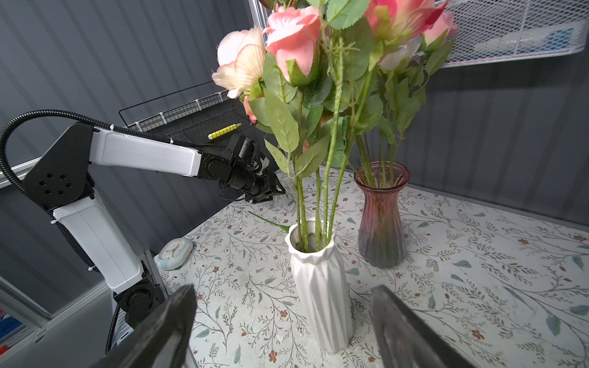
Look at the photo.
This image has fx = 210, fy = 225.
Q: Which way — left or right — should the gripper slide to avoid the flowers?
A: left
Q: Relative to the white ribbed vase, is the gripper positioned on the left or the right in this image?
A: left
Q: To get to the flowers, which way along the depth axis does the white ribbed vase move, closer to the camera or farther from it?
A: closer
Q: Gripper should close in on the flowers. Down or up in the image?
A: up
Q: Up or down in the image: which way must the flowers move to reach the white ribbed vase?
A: down
